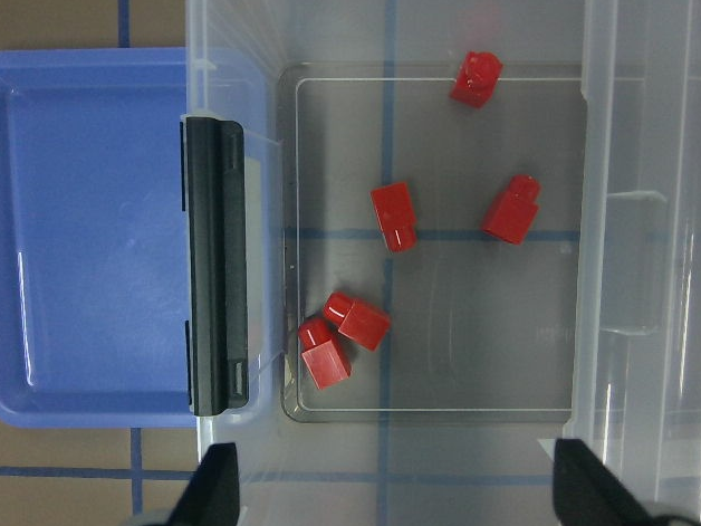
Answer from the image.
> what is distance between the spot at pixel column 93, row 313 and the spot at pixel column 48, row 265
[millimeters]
About 59 mm.
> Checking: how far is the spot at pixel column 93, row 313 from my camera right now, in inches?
About 18.6 in.
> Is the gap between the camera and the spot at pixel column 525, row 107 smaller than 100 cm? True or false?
True.
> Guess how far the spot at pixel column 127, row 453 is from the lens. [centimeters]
About 48.1 cm.
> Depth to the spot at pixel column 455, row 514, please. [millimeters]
About 477 mm.
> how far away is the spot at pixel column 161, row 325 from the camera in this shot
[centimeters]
About 47.2 cm.
